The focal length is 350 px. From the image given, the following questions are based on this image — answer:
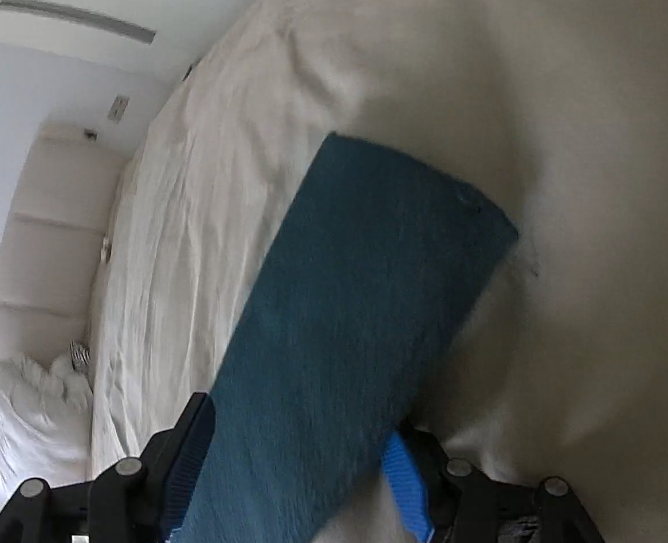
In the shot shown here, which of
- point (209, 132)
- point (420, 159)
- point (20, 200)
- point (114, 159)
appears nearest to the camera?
point (420, 159)

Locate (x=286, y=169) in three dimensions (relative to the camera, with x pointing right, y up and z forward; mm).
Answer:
(-30, 69, 228)

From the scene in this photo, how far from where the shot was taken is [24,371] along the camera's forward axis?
102.5 centimetres

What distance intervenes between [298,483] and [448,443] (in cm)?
7.2

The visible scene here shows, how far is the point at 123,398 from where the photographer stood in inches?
19.67

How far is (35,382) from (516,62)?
1.604 meters

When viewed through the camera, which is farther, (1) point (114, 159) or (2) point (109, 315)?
(1) point (114, 159)

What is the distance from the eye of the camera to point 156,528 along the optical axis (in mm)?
52

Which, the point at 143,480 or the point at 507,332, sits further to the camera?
the point at 507,332

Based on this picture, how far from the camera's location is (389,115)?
172mm

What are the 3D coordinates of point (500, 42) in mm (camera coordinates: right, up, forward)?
(80, 108, 126)

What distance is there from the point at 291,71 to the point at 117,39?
1830 mm

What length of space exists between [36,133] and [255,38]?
1865mm

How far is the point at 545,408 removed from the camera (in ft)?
0.277

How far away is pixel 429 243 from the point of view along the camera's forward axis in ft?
0.401

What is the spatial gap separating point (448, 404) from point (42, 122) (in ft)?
7.393

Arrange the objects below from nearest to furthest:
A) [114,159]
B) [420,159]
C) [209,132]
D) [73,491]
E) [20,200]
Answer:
1. [73,491]
2. [420,159]
3. [209,132]
4. [20,200]
5. [114,159]

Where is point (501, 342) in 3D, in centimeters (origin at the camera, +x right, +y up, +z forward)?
(5.4, -2.1, 10.2)

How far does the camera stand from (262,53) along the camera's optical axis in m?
0.331

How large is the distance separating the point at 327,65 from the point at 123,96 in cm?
212.2

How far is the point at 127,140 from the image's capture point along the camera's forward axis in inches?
67.03

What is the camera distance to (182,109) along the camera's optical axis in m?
0.634

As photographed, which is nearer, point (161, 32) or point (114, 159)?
point (161, 32)
